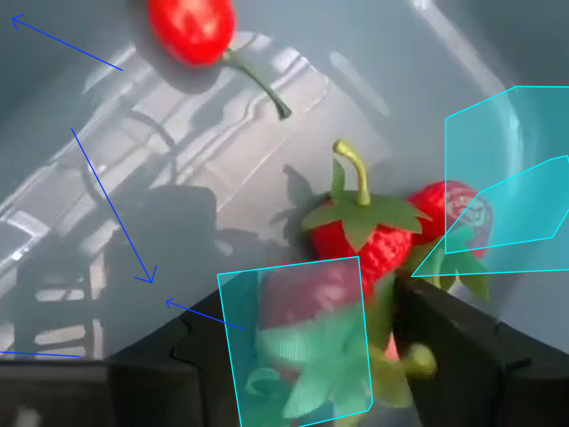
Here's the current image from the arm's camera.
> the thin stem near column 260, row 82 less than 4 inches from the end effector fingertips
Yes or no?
yes
